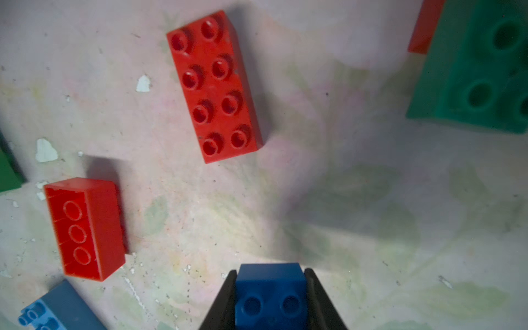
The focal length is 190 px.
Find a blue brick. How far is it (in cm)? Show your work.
Position in the image: (270, 306)
Opposite edges: (236, 296), (306, 296)
Apparent size = 306 - 236 = 70 px
Real size: about 3.0 cm
Depth = focal length * real size / apparent size = 190 * 3.0 / 70 = 8.1 cm
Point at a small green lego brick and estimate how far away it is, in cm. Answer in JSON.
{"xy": [472, 86], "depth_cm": 6.2}
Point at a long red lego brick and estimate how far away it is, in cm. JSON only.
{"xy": [204, 43], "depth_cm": 9.3}
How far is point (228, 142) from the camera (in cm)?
10.2
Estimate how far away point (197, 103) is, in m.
0.101
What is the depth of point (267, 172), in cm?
12.2
